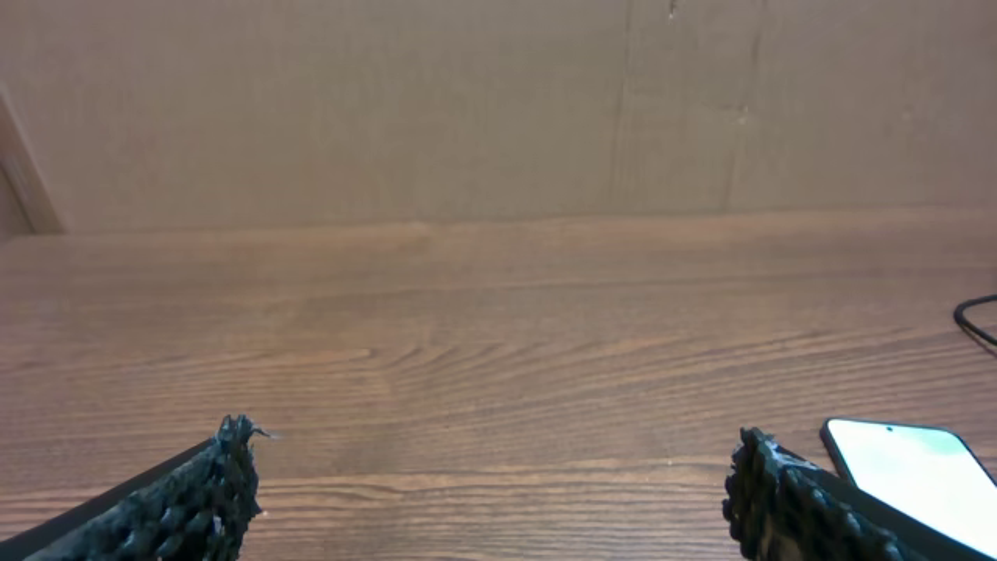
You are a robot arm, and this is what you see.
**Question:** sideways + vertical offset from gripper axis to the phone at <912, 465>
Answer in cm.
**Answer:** 24 to the right / 15 down

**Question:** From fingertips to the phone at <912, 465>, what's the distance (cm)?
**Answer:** 31

